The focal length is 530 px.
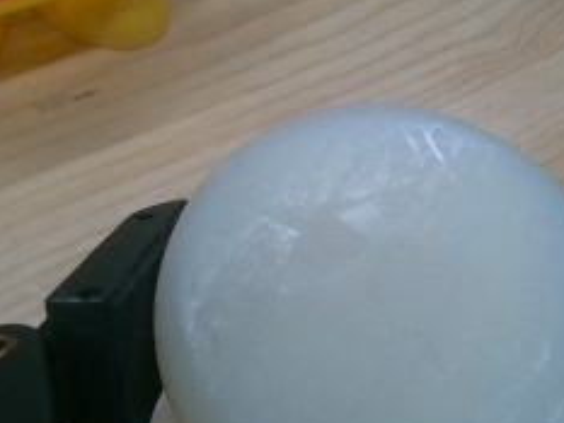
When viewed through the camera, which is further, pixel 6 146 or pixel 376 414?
pixel 6 146

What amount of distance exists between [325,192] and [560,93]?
125mm

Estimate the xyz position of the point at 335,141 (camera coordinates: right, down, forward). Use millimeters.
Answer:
(8, -10, 78)

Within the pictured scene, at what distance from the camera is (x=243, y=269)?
7.0 cm

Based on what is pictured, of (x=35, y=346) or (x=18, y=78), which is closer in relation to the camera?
(x=35, y=346)

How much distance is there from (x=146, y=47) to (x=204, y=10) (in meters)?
0.025

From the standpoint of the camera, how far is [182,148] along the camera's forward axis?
0.495 ft

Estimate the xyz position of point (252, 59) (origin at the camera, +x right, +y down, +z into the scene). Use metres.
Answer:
(-0.009, -0.049, 0.169)

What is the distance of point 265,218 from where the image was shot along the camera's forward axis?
0.073m

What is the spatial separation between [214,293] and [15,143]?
0.109 meters

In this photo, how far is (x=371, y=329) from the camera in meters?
0.065

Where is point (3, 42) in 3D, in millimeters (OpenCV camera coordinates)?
(-89, -55, 172)

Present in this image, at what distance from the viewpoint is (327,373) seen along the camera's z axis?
64 millimetres

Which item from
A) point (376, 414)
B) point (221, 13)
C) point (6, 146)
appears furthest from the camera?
point (221, 13)

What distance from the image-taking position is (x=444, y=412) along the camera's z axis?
0.199ft

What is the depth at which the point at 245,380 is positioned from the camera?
0.214 feet

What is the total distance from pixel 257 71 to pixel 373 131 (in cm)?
9.6

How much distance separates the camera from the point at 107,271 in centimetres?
7.5

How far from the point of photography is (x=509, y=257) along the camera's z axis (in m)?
0.068

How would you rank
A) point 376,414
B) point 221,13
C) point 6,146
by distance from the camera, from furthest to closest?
point 221,13
point 6,146
point 376,414

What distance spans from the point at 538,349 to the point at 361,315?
22 mm

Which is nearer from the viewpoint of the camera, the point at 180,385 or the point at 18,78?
the point at 180,385

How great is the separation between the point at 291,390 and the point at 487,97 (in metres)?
0.128
